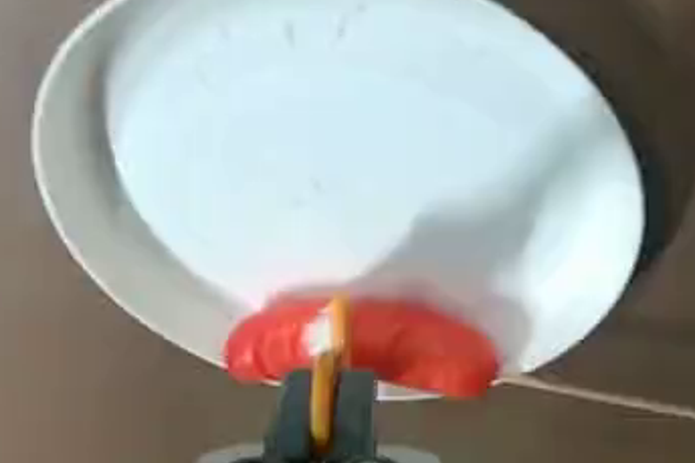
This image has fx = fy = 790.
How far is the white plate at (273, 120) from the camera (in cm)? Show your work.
Physical span ≈ 18.0 cm
Edge pixels: (32, 149), (638, 166)
Apparent span = √((638 - 32)² + (166 - 149)²) = 606 px
Depth = focal length · physical span / apparent span = 790 · 18.0 / 606 = 23.5 cm
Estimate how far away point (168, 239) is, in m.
0.274
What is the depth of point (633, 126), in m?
0.222
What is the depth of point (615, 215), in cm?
22.9
